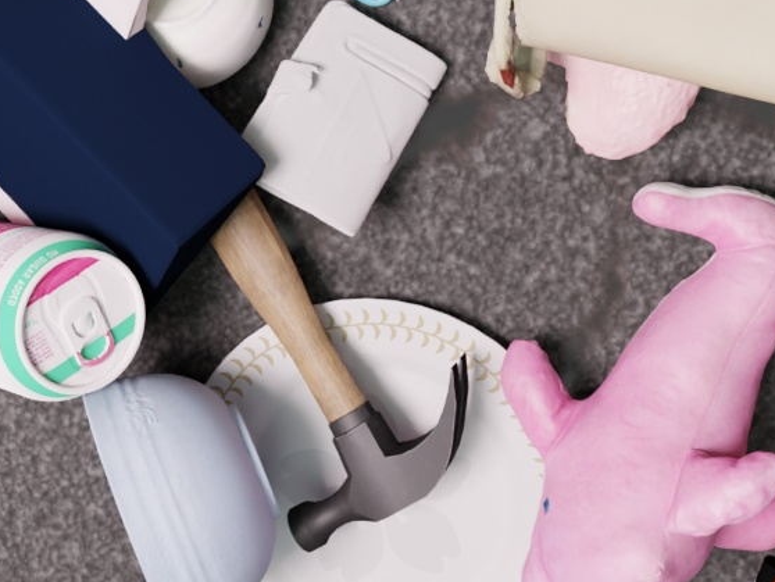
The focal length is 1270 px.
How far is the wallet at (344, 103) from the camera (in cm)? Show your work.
Edges: (387, 26), (289, 203)
True size ≈ 11.2 cm
Size in pixels = √((387 - 289)² + (203 - 26)²) = 202 px
Distance = focal length × true size / size in pixels = 1270 × 11.2 / 202 = 70.4 cm
